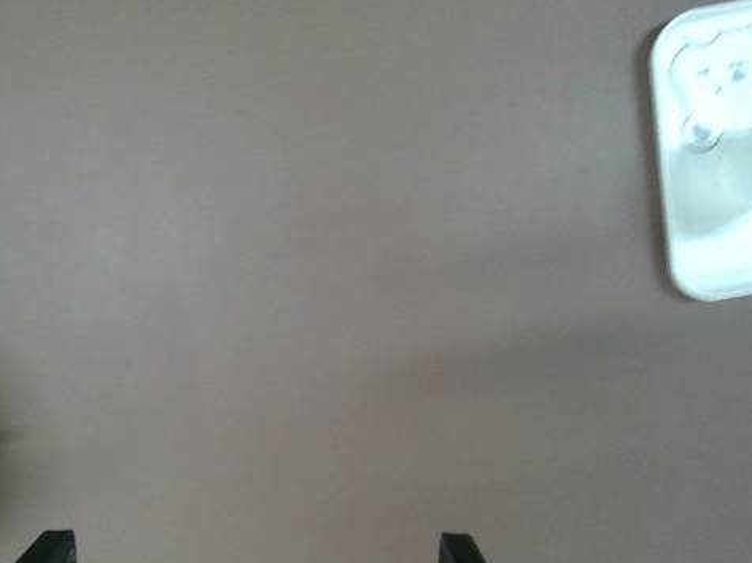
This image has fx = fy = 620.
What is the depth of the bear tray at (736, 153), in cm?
47.5
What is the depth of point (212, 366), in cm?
51.9
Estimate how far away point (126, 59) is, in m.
0.490
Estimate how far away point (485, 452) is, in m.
0.521
